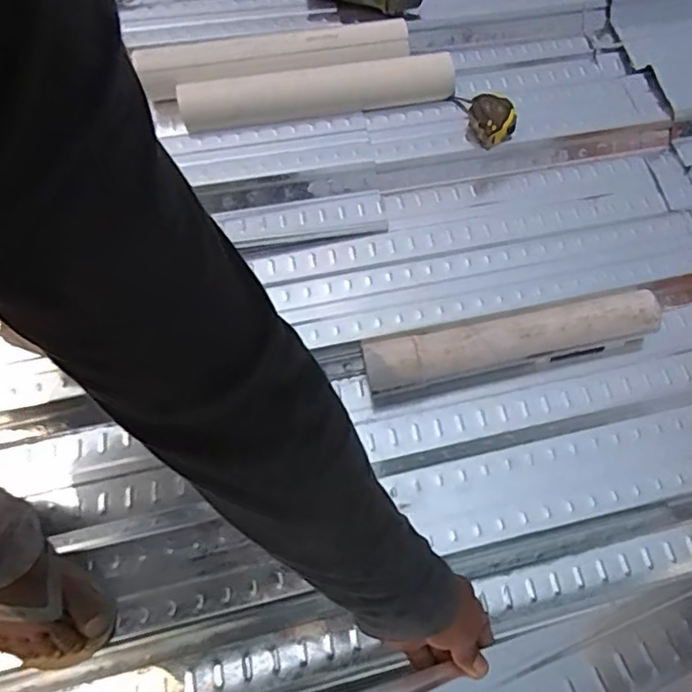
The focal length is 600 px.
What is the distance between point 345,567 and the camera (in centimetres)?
41.8

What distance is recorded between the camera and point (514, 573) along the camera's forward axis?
0.825 m

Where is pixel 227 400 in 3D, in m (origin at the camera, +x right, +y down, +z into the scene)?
(-0.054, 0.025, 0.300)

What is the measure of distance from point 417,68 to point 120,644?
1.047 m

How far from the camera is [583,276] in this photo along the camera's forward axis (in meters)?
0.949

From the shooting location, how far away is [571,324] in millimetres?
874

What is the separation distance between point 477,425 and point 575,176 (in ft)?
1.813

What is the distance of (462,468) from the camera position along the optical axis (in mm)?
841

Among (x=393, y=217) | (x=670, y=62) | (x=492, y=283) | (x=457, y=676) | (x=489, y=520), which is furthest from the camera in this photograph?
(x=670, y=62)

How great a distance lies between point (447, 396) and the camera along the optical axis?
950 mm

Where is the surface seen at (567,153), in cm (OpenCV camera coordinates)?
(43.7, -37.8, 110.0)

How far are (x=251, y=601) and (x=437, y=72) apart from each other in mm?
958

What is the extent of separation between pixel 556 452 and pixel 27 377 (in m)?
0.777

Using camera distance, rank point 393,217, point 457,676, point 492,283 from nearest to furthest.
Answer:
1. point 457,676
2. point 492,283
3. point 393,217

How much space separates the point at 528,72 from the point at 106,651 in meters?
1.253

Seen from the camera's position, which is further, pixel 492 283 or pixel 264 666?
pixel 492 283

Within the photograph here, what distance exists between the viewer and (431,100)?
1.121 metres

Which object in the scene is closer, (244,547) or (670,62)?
(244,547)

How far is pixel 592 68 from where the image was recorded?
3.945ft

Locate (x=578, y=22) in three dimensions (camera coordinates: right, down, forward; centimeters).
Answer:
(52.0, -72.1, 122.9)

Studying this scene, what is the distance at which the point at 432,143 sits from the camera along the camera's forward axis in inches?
43.10

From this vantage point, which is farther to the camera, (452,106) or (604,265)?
(452,106)

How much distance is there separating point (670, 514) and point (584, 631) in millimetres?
339
